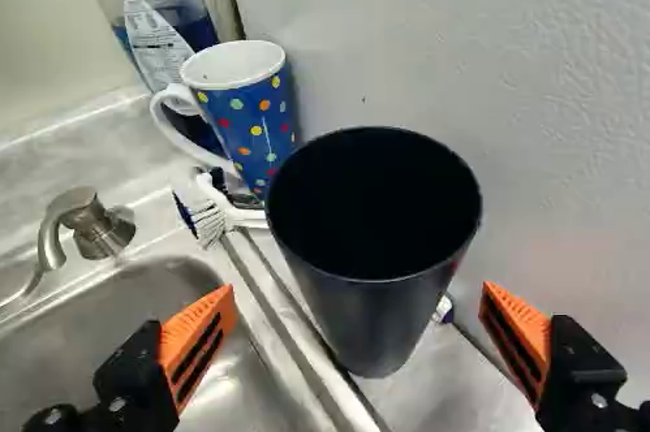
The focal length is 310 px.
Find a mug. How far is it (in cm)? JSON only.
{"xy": [236, 96], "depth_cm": 24.7}
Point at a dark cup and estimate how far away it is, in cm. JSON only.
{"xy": [375, 207], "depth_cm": 18.5}
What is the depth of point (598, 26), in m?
0.096
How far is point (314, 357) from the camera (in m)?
0.247
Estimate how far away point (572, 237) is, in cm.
14.0
